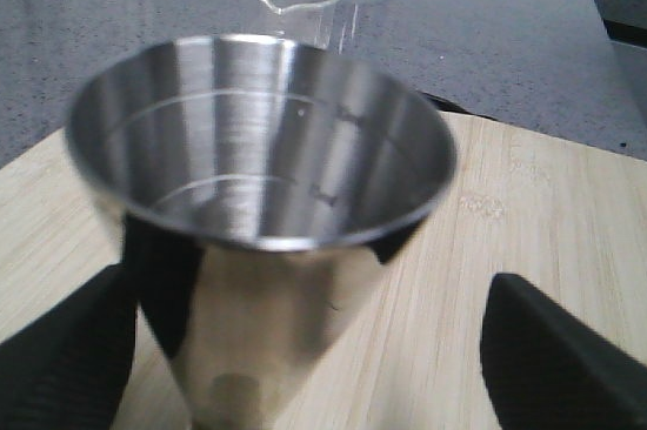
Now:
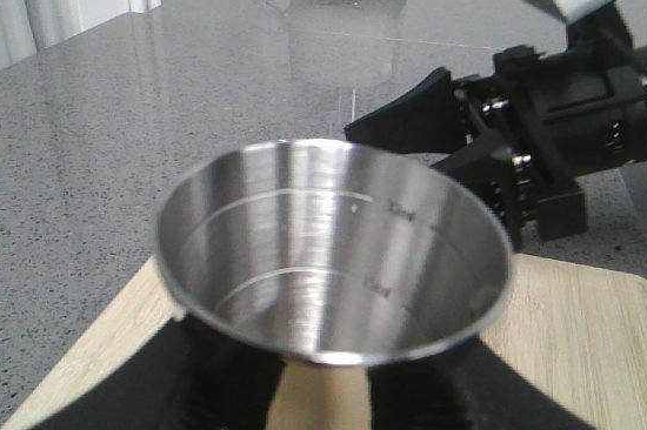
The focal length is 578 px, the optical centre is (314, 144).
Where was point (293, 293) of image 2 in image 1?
moved
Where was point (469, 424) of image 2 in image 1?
on the gripper
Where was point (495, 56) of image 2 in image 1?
moved
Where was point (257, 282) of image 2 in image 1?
moved
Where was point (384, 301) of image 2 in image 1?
moved
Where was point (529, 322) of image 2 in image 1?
[534, 188]
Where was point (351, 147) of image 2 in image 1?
moved
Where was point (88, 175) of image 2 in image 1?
[60, 12]
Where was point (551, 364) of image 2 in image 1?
[555, 225]
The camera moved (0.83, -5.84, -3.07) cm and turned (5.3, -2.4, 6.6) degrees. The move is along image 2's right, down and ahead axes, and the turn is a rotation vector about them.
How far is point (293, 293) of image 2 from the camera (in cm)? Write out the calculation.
In image 1: it moved, so can't triangulate
Depth by eye ≈ 10.5 cm
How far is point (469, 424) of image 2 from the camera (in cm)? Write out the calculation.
In image 1: it moves with the camera, so can't triangulate
Depth by eye ≈ 7.5 cm
